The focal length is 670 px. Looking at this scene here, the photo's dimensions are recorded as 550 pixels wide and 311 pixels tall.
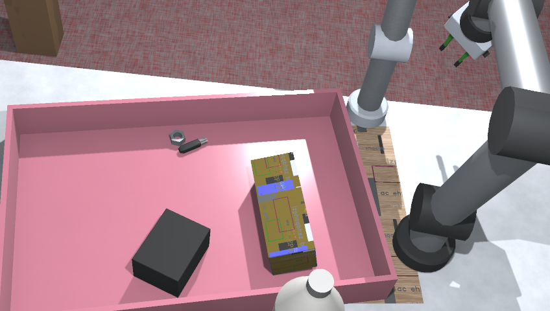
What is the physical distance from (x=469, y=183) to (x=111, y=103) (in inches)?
25.02

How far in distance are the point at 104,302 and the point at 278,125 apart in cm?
47.0

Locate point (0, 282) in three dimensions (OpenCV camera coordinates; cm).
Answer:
(-39.6, 18.3, 97.1)

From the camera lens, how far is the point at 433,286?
44.73 inches

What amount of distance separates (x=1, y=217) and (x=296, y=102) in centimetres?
55.7

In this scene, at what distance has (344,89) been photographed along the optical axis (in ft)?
7.80

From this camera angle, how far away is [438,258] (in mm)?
1128

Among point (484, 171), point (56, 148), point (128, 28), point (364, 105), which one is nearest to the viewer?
point (484, 171)

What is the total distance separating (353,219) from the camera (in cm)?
119.3

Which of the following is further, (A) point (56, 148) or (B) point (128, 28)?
(B) point (128, 28)

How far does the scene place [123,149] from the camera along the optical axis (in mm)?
1222

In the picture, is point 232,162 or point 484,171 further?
point 232,162

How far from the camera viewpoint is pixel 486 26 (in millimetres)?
1026

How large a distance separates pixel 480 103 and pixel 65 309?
1799 mm

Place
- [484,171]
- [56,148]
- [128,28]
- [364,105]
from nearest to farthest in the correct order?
[484,171], [56,148], [364,105], [128,28]

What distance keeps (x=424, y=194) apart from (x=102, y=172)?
0.56 metres

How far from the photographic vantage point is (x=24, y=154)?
1.19 metres

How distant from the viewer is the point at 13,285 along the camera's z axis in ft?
3.43

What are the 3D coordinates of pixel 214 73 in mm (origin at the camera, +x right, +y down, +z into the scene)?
(-212, -287, 2350)

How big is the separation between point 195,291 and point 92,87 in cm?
47.7

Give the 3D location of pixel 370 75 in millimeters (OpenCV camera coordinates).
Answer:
(175, -148, 1240)

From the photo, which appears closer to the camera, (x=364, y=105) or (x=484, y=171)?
(x=484, y=171)

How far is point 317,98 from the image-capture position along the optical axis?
4.187ft
